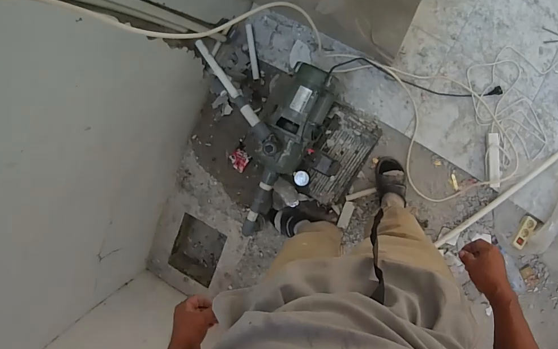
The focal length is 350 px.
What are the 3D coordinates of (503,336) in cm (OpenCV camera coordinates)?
(33.0, 24.4, 40.2)

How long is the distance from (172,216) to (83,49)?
0.924m

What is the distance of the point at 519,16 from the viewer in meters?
1.024

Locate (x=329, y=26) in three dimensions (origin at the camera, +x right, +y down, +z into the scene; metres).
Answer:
(0.169, -0.553, 1.213)

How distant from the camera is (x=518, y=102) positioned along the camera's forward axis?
1.070 metres

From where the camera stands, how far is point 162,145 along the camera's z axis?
1.249 meters

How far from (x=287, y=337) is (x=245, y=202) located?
1.130 meters

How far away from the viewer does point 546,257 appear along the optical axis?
106.0 cm

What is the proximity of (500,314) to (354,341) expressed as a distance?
32.6 centimetres

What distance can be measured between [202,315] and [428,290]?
388mm

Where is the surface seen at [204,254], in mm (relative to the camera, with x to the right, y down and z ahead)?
(-389, 398, 1719)

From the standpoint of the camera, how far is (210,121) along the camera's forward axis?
1411 mm

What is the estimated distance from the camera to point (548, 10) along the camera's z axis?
97.6cm

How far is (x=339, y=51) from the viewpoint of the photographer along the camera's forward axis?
1230 millimetres

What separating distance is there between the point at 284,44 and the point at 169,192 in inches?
31.06

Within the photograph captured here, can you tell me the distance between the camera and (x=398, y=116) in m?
1.207

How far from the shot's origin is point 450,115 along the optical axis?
116.7cm

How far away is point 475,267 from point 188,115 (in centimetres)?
113.9
